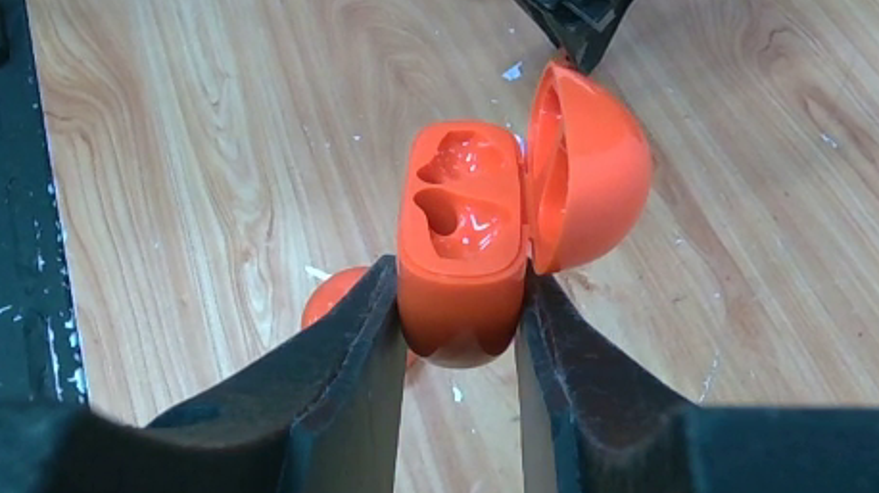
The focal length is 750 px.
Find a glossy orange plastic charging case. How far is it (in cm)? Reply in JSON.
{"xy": [486, 208], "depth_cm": 12.2}
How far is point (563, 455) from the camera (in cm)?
6.2
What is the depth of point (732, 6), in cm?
41.0
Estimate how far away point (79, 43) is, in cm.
39.1
